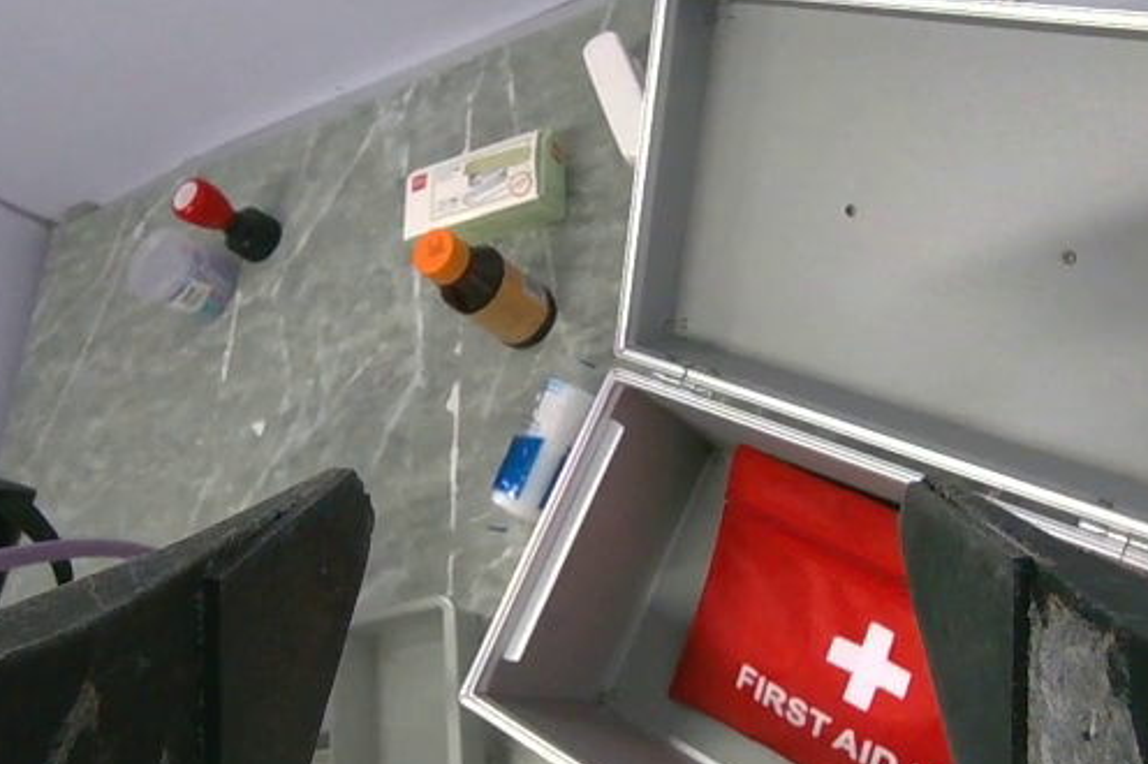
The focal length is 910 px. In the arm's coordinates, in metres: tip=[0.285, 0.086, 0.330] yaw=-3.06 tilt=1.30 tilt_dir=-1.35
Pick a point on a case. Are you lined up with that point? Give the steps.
Case: at (1033, 251)
Going straight down, the gripper lands at: (964, 655)
Error right in the image ≈ 0.060 m
Error up in the image ≈ 0.129 m
Image right, in the arm's axes = (cos(yaw), sin(yaw)) = (cos(-3.06), sin(-3.06)) = (-0.997, -0.082)
Image up, in the arm's axes = (-sin(yaw), cos(yaw)) = (0.082, -0.997)
Move = error right × image right + error up × image up = 0.060 × (-0.997, -0.082) + 0.129 × (0.082, -0.997) = (-0.049, -0.134) m
Goal = tip + move = (0.285, 0.086) + (-0.049, -0.134) = (0.236, -0.048) m
Length of the move = √((-0.049)² + (-0.134)²) = 0.143 m
Lined up (within 0.02 m)? 0.143 ≥ 0.02, so no
